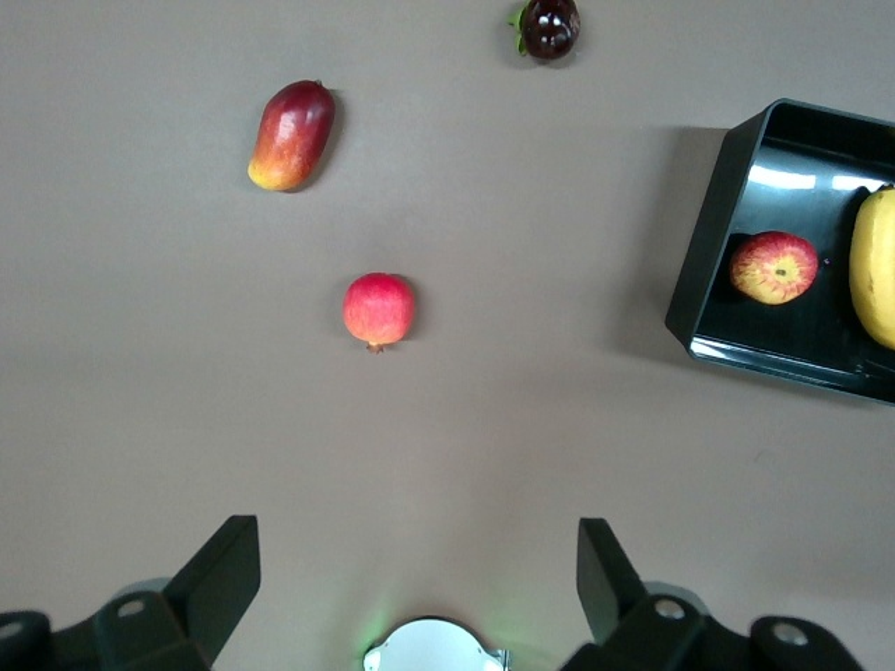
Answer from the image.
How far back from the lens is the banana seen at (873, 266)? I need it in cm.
55.3
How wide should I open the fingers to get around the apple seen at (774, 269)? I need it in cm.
7.8
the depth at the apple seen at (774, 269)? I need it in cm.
53.2
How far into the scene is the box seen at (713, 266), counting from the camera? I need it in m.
0.509
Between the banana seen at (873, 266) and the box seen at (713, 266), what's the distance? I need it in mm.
192
